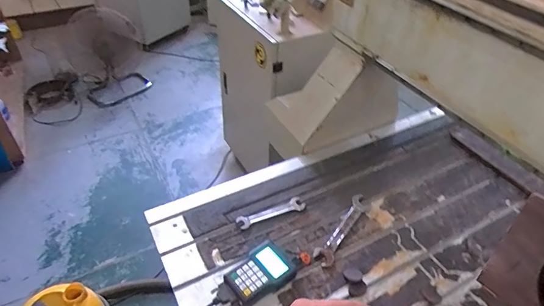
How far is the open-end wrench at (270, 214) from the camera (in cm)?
100.7
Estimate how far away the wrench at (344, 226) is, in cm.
98.0
